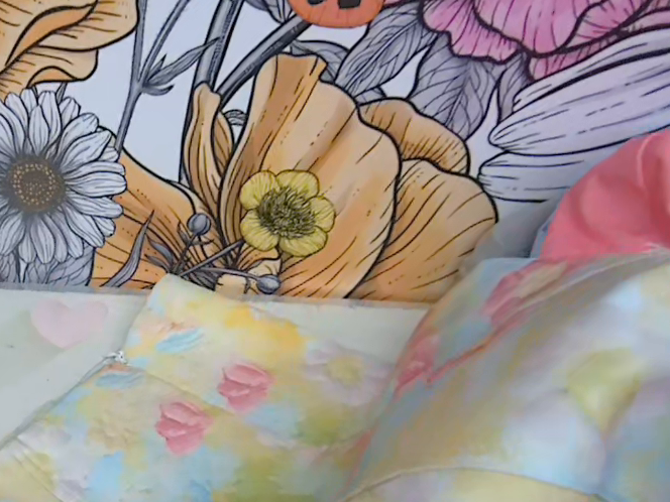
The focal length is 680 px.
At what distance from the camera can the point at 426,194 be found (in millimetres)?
473

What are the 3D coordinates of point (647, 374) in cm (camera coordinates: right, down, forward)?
(7.4, 3.2, 21.6)

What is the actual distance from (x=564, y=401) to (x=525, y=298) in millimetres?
118

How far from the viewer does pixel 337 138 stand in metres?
0.451

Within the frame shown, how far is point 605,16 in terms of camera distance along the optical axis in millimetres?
437

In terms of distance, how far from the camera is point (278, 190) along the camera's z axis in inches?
18.22

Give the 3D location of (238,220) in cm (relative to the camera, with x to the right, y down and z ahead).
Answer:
(-6.4, -2.0, 47.0)

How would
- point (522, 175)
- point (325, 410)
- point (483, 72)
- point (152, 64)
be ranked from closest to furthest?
1. point (325, 410)
2. point (152, 64)
3. point (483, 72)
4. point (522, 175)

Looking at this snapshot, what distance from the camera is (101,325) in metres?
0.416

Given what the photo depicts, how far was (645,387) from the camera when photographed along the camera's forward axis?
21.6 centimetres

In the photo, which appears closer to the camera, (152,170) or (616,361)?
(616,361)

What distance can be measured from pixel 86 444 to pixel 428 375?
15.9cm

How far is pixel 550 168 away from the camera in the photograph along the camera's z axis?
0.474 m

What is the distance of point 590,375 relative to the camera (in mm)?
211

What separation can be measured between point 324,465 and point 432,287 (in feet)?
0.628

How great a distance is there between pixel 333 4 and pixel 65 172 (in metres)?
0.183

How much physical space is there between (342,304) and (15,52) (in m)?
0.262

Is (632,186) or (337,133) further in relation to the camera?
(337,133)

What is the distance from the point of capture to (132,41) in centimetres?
40.6

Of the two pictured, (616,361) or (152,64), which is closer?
(616,361)

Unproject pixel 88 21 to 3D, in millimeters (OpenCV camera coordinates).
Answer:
(-141, -128, 397)

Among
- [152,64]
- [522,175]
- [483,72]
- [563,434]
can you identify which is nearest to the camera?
[563,434]

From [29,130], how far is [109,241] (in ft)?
0.297
